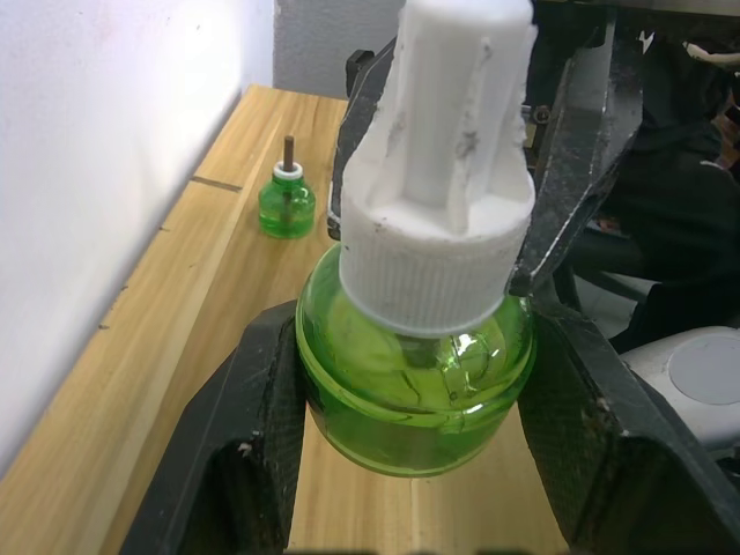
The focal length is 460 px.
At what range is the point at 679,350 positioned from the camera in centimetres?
33.3

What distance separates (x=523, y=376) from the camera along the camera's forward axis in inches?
2.93

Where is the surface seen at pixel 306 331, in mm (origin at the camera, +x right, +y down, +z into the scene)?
(-10, 9, 74)

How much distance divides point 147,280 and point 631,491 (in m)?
0.316

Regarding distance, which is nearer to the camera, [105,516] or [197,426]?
[197,426]

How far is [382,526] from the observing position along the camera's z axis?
0.740 feet

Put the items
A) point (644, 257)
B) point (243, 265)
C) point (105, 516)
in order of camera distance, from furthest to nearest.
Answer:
1. point (644, 257)
2. point (243, 265)
3. point (105, 516)

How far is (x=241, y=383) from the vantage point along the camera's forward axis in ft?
0.215

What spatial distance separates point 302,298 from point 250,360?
14mm

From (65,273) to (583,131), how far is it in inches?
12.24

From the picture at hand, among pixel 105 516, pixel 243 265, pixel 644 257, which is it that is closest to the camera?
pixel 105 516

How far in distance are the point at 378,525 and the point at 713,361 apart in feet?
0.856

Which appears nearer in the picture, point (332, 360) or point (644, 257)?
point (332, 360)

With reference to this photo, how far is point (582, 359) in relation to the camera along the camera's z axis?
0.067 metres

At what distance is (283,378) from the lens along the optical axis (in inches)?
2.76

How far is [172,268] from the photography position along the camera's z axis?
0.326 m

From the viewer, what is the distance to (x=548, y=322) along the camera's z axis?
2.94 inches

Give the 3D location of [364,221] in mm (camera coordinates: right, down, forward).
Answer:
(0, -7, 57)

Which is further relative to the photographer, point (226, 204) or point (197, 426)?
point (226, 204)

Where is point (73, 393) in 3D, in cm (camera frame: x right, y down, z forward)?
(-16.1, 6.5, 24.9)

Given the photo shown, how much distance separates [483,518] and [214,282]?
0.225 m

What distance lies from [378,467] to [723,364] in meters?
0.336

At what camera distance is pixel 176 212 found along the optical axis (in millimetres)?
370
